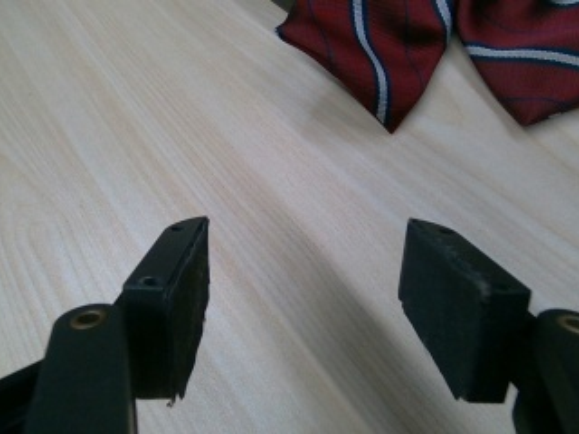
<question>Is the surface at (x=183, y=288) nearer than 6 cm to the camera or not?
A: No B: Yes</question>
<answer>A</answer>
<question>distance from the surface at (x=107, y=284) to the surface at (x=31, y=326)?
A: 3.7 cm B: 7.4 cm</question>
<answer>A</answer>
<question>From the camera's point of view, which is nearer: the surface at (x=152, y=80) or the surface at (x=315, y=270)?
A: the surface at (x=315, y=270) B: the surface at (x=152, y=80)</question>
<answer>A</answer>
